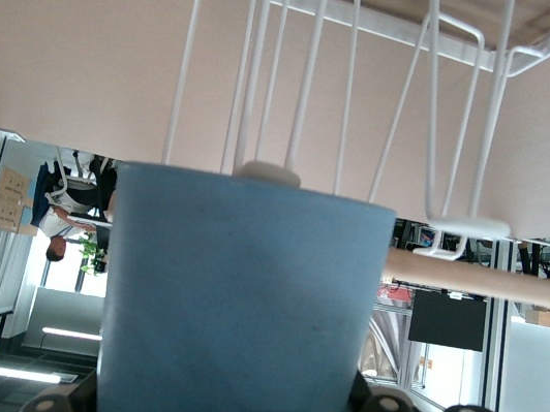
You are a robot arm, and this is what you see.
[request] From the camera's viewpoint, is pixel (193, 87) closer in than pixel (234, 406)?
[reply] nope
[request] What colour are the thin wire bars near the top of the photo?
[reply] White
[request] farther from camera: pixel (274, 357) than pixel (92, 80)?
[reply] nope
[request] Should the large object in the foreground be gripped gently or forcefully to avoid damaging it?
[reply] Gently
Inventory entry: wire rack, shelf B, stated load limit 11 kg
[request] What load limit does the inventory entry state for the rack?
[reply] 11 kg
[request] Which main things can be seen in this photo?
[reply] Blue-grey cup, wire rack, table, seated person, ceiling lights
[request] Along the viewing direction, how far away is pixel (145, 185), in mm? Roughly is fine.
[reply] 86 mm
